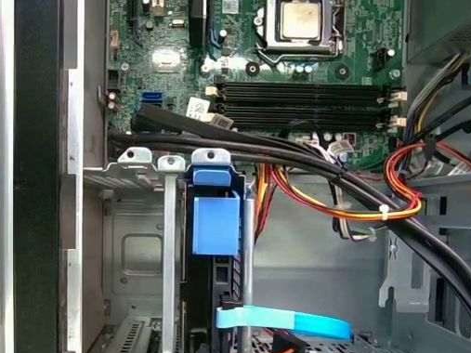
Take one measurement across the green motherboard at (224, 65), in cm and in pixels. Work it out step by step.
True span ≈ 24.5 cm
Edge pixels: (108, 65), (401, 65)
Span in the image = 401 - 108 = 293 px
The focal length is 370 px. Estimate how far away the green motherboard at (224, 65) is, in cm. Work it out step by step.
Depth = focal length * true span / span in the image = 370 * 24.5 / 293 = 30.9 cm
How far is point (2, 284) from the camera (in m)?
0.325
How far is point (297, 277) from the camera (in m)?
0.327
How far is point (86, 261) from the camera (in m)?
0.262
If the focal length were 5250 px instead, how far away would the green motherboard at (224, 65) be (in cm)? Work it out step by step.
Depth = focal length * true span / span in the image = 5250 * 24.5 / 293 = 439.0 cm
